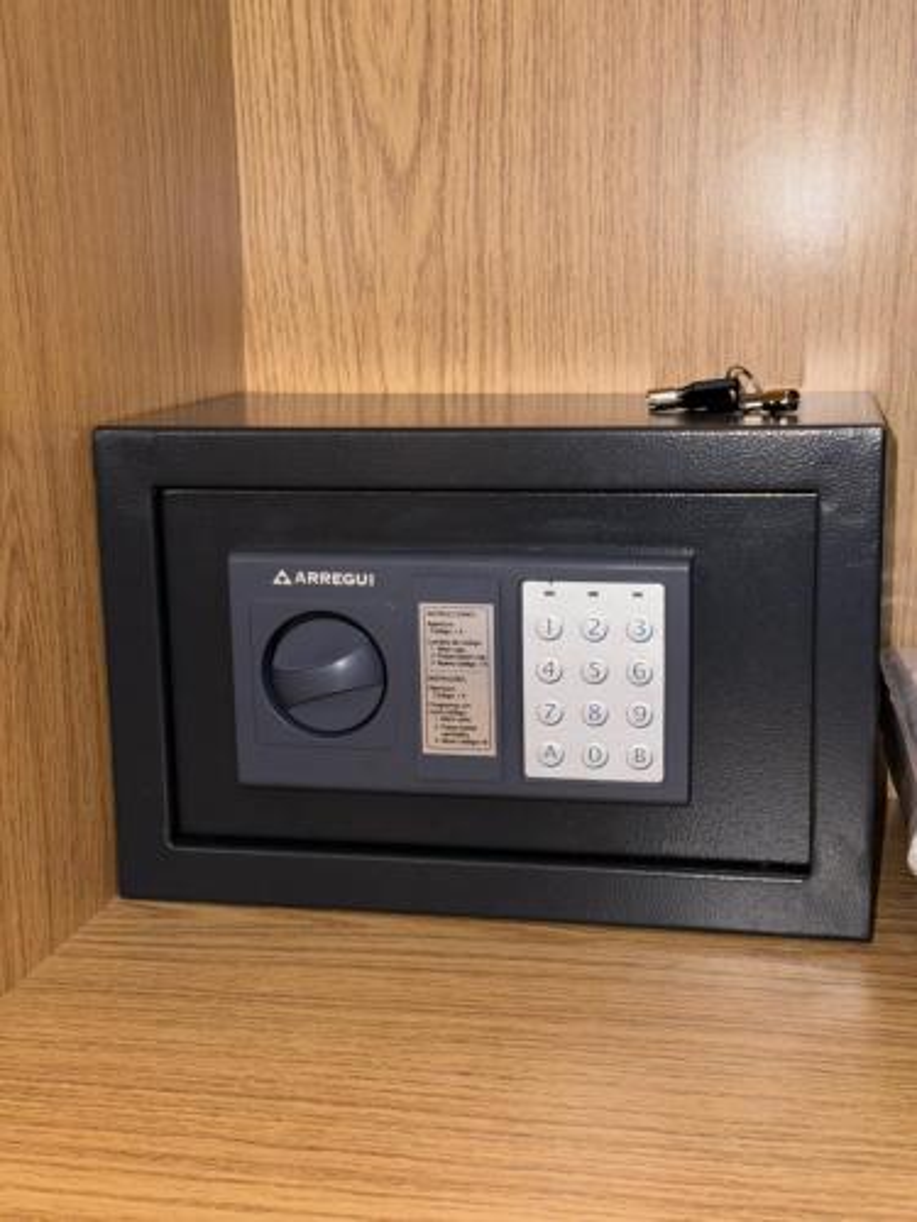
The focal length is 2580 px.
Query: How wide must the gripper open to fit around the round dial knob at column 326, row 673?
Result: 5.0 centimetres
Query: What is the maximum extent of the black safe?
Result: 30.7 centimetres
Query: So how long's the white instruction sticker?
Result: 6.0 centimetres
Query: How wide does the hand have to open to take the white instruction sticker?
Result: 2.9 centimetres
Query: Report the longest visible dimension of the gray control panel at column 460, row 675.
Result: 18.1 centimetres
